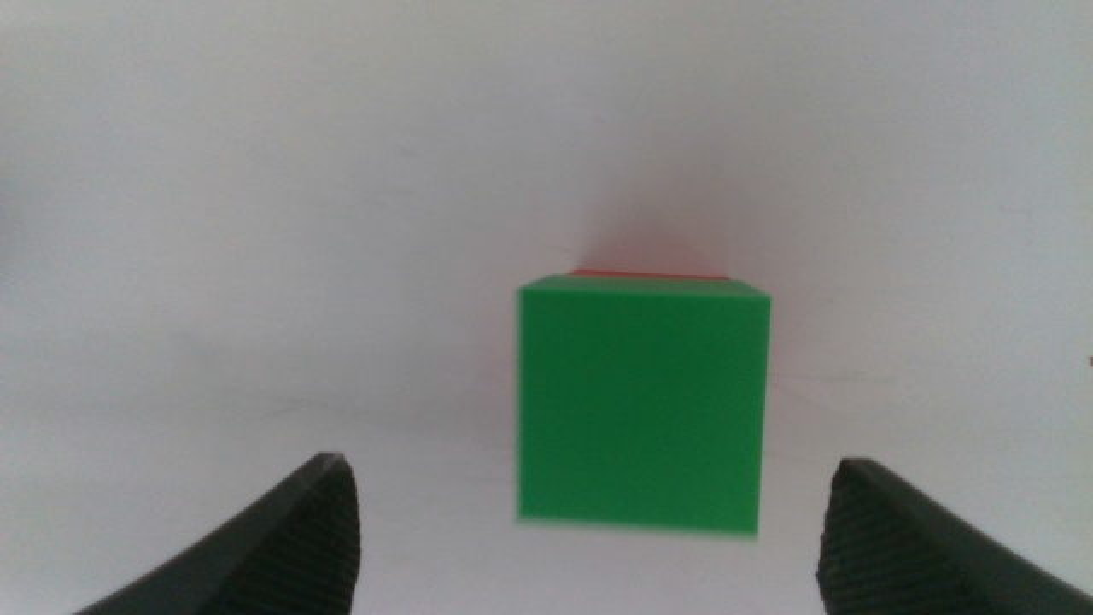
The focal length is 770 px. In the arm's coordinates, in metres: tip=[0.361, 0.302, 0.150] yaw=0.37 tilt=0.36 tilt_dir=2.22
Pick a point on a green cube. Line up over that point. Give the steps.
Green cube: pixel (641, 402)
Going straight down, the gripper lands at: (591, 482)
Offset right in the picture ≈ 0.009 m
Offset up in the picture ≈ 0.015 m
Picture right, in the arm's axes = (cos(yaw), sin(yaw)) = (cos(0.37), sin(0.37)) = (0.932, 0.362)
Picture up, in the arm's axes = (-sin(yaw), cos(yaw)) = (-0.362, 0.932)
Move = offset right × picture right + offset up × picture up = 0.009 × (0.932, 0.362) + 0.015 × (-0.362, 0.932) = (0.003, 0.017) m
Target = tip + move = (0.361, 0.302) + (0.003, 0.017) = (0.364, 0.319) m
Distance to move = √(0.003² + 0.017²) = 0.017 m
Lined up already (within 0.02 m)? 0.017 < 0.02, so yes
